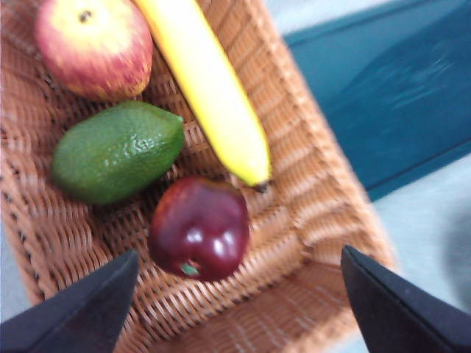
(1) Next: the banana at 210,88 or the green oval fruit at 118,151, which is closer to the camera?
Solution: The green oval fruit
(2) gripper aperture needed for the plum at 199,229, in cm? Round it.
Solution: 6 cm
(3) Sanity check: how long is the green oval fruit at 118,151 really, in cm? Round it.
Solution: 9 cm
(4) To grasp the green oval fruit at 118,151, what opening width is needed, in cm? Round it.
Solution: 5 cm
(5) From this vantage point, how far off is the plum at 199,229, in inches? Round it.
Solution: 7 in
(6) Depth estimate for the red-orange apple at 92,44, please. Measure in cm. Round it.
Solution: 20 cm
